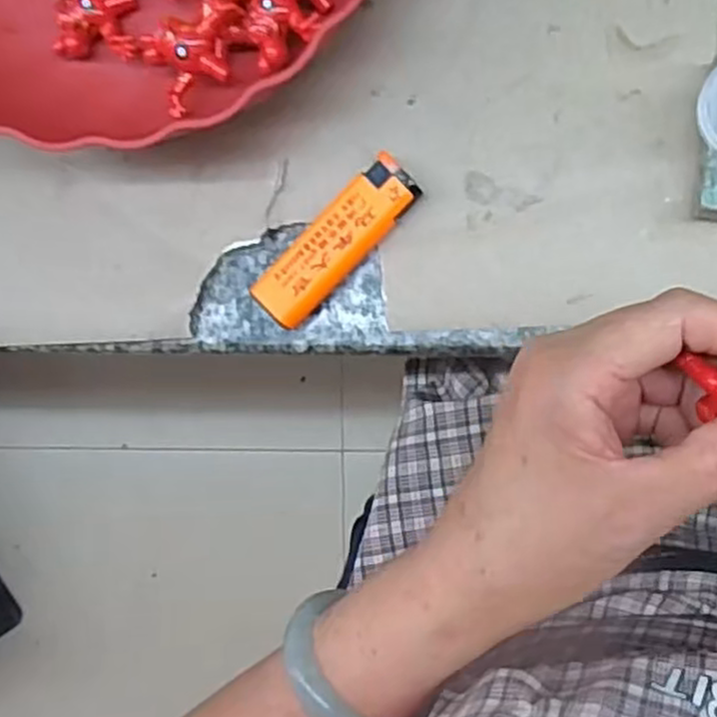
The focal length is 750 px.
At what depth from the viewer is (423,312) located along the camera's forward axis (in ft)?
1.05

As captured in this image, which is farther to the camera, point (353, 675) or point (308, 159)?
point (308, 159)

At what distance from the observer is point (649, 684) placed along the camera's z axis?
21.5 centimetres

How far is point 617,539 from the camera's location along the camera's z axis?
0.666 ft

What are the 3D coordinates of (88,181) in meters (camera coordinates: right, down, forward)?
(-0.111, -0.074, 0.361)

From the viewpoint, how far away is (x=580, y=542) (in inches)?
8.07

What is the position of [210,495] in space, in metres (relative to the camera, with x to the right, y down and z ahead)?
(-0.211, 0.212, 1.189)

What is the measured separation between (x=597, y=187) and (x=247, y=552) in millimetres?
984

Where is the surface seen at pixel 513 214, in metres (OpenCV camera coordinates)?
(0.066, -0.059, 0.310)

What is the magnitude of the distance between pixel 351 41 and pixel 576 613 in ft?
0.88

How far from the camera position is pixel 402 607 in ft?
0.79

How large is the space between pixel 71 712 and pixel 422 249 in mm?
1138

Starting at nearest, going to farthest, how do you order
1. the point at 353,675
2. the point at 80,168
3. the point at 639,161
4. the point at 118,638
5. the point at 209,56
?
1. the point at 353,675
2. the point at 639,161
3. the point at 209,56
4. the point at 80,168
5. the point at 118,638

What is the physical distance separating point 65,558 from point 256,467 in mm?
320

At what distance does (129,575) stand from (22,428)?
0.27 meters

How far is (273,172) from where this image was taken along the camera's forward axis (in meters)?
0.33

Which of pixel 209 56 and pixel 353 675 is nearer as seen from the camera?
pixel 353 675

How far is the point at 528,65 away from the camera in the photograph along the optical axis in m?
0.31

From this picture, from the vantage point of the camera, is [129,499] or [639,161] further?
[129,499]

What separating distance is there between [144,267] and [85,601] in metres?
1.00

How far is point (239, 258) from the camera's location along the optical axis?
343 mm

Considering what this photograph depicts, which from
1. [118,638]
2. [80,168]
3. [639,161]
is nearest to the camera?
[639,161]

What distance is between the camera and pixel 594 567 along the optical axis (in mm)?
206
